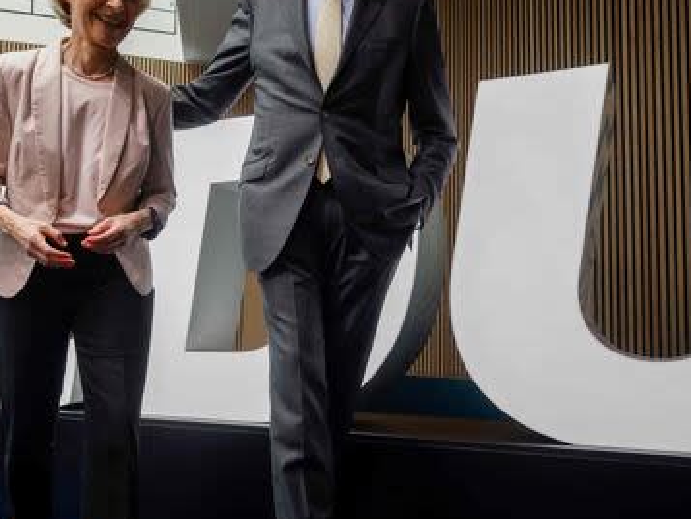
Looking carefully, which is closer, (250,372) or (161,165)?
(161,165)

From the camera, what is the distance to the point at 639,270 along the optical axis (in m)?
3.34

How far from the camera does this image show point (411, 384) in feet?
14.2

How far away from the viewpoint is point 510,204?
200 centimetres

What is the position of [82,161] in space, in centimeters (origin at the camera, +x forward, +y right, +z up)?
(151, -53, 19)

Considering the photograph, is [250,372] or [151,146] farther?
[250,372]

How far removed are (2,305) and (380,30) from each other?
0.97 m

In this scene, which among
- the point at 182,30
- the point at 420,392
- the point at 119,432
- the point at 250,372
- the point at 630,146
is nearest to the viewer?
the point at 119,432

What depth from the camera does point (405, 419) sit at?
255 cm

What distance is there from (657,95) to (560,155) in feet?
5.39

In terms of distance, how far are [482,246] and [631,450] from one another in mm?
613

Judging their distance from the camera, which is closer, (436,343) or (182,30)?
(436,343)

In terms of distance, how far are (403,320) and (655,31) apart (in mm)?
2043

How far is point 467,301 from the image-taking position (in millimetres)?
2001

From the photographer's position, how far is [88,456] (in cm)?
143

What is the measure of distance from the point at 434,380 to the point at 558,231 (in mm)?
2428

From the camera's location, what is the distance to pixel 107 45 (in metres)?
1.53

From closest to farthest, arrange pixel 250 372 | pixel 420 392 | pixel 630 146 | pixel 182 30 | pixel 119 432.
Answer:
1. pixel 119 432
2. pixel 250 372
3. pixel 630 146
4. pixel 420 392
5. pixel 182 30

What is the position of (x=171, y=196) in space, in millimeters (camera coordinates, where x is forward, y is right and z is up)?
(1615, -372, 134)

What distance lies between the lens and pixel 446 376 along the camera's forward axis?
4509mm

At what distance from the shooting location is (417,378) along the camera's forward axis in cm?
441

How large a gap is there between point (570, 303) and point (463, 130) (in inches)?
110

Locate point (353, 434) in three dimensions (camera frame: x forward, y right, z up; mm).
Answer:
(2027, 20, -468)
